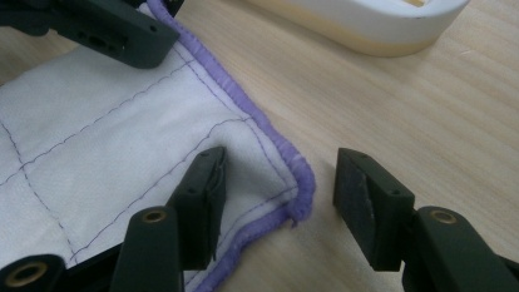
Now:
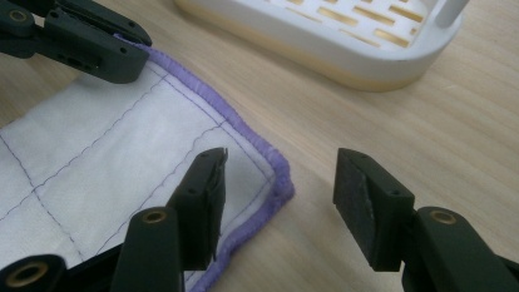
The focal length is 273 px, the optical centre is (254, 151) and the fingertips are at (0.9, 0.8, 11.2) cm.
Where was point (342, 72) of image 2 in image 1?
[353, 34]
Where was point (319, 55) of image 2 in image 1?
[328, 16]
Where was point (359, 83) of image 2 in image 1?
[370, 47]
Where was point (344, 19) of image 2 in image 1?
out of view
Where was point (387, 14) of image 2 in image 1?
out of view
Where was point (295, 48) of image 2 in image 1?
[302, 8]
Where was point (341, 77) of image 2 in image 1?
[351, 40]
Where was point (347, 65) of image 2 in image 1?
[359, 26]
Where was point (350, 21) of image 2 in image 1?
out of view
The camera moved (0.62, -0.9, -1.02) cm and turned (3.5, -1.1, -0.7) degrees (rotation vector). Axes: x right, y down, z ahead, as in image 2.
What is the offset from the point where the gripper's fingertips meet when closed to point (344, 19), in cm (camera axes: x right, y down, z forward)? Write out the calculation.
Match in image 1: out of view, so can't triangulate
Estimated depth: about 13.9 cm
Right of the camera = (x - centre x) * depth / focal length = (344 - 254) * 13.9 / 273 = 4.6 cm
Down from the camera = (y - centre y) * depth / focal length = (19 - 151) * 13.9 / 273 = -6.7 cm
Offset = (right, down, depth) - fingertips = (4.6, -6.7, 13.9) - (0.9, 0.8, 11.2) = (3.7, -7.5, 2.7) cm
Between the fingers? no
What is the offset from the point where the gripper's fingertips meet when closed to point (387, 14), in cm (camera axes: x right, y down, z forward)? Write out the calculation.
Match in image 1: out of view, so can't triangulate
Estimated depth: about 13.7 cm
Right of the camera: about 6.8 cm
Down from the camera: about -7.0 cm
Offset = (right, down, depth) - fingertips = (6.8, -7.0, 13.7) - (0.9, 0.8, 11.2) = (5.9, -7.8, 2.5) cm
Between the fingers? no
